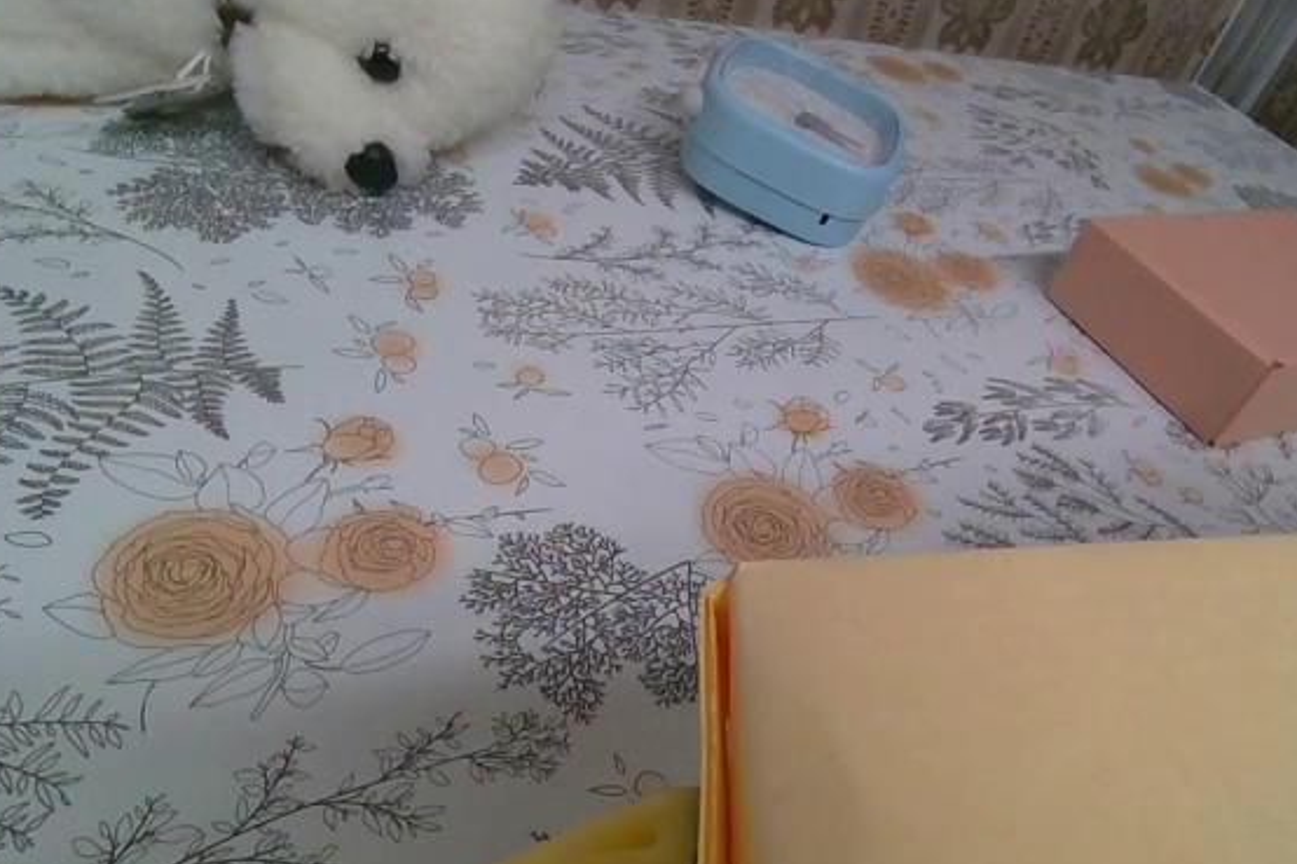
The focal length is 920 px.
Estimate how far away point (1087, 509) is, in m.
0.314
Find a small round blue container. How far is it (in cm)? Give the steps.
Location: (792, 136)
Endpoints: (702, 95), (889, 188)
Size in pixels = √((889 - 702)² + (188 - 95)²) = 209 px
Real size ≈ 8.5 cm
Depth = focal length × real size / size in pixels = 920 × 8.5 / 209 = 37.4 cm
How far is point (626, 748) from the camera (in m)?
0.208
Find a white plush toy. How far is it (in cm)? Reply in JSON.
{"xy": [321, 40], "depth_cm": 29.5}
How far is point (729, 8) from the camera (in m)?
0.592
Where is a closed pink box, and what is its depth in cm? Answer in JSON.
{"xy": [1253, 317], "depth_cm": 35.8}
